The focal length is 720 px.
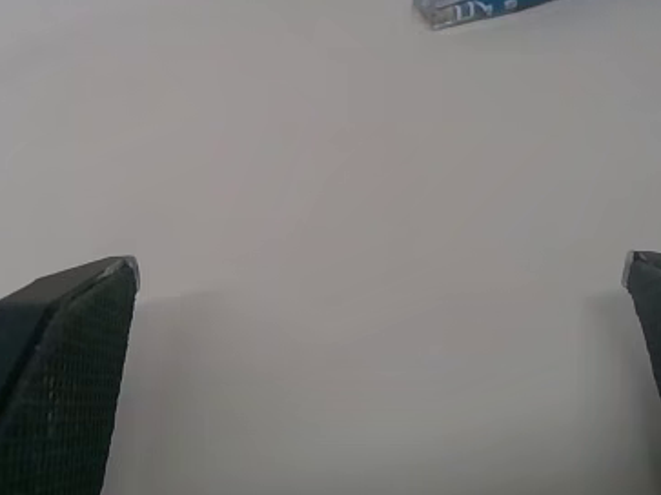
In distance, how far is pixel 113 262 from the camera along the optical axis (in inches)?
3.64

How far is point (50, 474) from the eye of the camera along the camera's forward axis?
71mm

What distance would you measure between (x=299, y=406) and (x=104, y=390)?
0.028m

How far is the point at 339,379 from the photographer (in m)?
0.105

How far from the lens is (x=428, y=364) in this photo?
106 mm

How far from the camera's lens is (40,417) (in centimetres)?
6.9

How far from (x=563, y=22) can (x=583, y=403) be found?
0.091m

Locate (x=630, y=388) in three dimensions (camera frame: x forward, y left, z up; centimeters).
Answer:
(10.3, -4.3, -2.0)

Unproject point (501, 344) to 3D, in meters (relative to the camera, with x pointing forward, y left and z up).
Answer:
(0.108, -0.025, -0.014)

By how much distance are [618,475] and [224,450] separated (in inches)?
2.06

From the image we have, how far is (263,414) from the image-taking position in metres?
0.101

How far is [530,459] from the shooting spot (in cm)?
9.8

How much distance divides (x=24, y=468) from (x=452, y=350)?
0.204 feet

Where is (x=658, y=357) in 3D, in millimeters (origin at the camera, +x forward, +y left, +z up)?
(90, -41, -14)

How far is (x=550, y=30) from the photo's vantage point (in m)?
0.155

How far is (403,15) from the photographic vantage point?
15.8cm
